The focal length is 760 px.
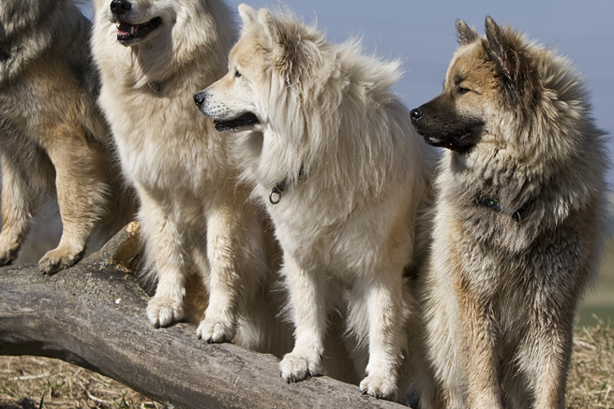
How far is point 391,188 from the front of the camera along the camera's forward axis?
11.4 ft

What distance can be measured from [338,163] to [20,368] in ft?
10.1

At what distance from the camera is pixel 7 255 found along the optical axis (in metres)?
4.30

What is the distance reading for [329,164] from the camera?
3.40 metres

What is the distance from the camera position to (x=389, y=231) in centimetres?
344

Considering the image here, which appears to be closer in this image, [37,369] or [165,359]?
[165,359]

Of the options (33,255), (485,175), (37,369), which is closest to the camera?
(485,175)

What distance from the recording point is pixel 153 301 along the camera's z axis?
374 cm

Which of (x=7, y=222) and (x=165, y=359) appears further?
(x=7, y=222)

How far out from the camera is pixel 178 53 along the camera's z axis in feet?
12.3

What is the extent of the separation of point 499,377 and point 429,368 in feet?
1.31

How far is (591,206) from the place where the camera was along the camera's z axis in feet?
10.8

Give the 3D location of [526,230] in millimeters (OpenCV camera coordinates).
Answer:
(915, 109, 3201)

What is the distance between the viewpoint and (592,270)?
136 inches

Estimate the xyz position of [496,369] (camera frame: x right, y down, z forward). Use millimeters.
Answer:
(809, 704, 3304)

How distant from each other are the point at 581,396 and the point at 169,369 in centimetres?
290

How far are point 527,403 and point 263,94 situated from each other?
1.86 meters

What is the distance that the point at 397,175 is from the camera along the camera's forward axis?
3.49 meters

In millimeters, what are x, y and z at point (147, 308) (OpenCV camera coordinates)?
(-769, 501, 3707)

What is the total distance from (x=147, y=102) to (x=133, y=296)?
957mm

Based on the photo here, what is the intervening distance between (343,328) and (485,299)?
92 cm

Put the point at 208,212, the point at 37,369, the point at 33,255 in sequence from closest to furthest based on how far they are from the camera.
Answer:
1. the point at 208,212
2. the point at 37,369
3. the point at 33,255

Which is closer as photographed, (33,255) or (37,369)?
(37,369)
